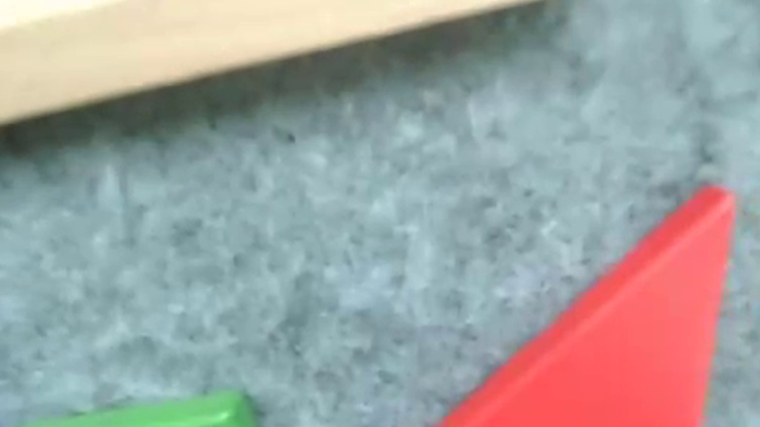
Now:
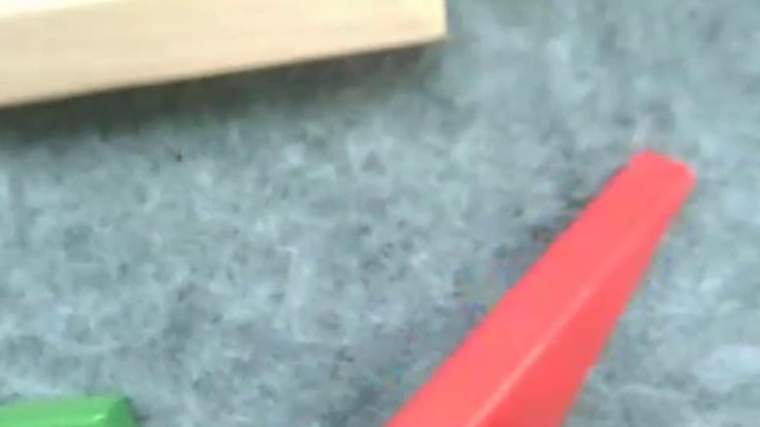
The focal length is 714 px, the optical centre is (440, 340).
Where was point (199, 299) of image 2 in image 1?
[315, 287]
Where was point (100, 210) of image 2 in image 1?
[211, 201]
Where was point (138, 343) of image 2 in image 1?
[257, 337]
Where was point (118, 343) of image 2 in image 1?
[234, 339]
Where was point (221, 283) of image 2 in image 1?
[338, 269]
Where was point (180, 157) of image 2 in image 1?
[291, 139]
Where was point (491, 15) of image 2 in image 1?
out of view
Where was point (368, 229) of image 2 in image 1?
[493, 201]
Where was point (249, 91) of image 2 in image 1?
[363, 62]
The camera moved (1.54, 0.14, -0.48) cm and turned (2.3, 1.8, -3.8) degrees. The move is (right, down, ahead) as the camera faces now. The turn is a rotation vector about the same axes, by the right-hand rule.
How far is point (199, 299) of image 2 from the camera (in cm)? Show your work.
Same point in image 1: (315, 287)
Lens distortion: small
With the camera's turn undone = (315, 287) rotated by (-2.3, -1.8, 3.8) degrees = (295, 307)
Disparity in x = 295 − 199 = 96 px
Pixels from centre = 295 − 440 = -145 px
Depth = (focal length × move right − pixels from centre × move ahead) / disparity = (714 × 1.54 − (-145) × (-0.48)) / 96 = (1099.56 − 69.6) / 96 = 1029.96 / 96 = 10.7 cm
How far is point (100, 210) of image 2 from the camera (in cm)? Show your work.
Same point in image 1: (211, 201)
Lens distortion: small
With the camera's turn undone = (211, 201) rotated by (-2.3, -1.8, 3.8) degrees = (197, 214)
Disparity in x = 197 − 100 = 97 px
Pixels from centre = 197 − 440 = -243 px
Depth = (focal length × move right − pixels from centre × move ahead) / disparity = (714 × 1.54 − (-243) × (-0.48)) / 97 = (1099.56 − 116.64) / 97 = 982.92 / 97 = 10.1 cm
